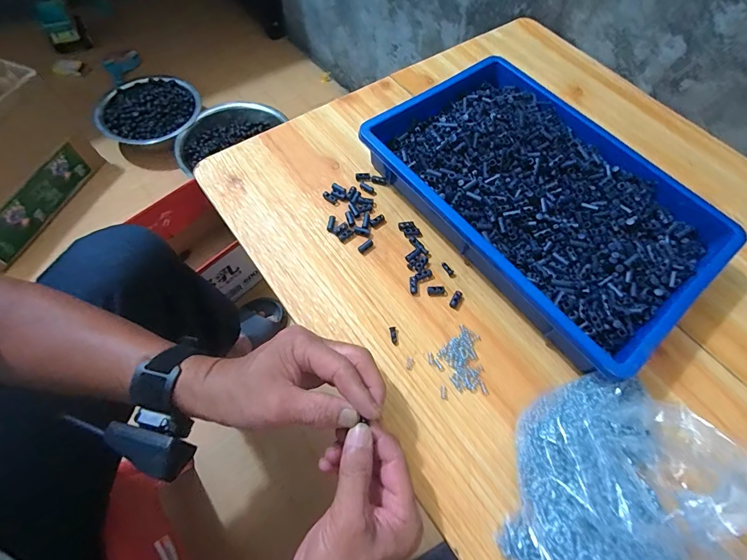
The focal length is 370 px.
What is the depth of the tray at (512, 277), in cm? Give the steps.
Endpoints: (381, 112), (659, 345)
True size ≈ 42.9 cm
Size in pixels = √((659 − 381)² + (345 − 112)²) = 363 px
Distance = focal length × true size ÷ size in pixels = 370 × 42.9 ÷ 363 = 43.7 cm
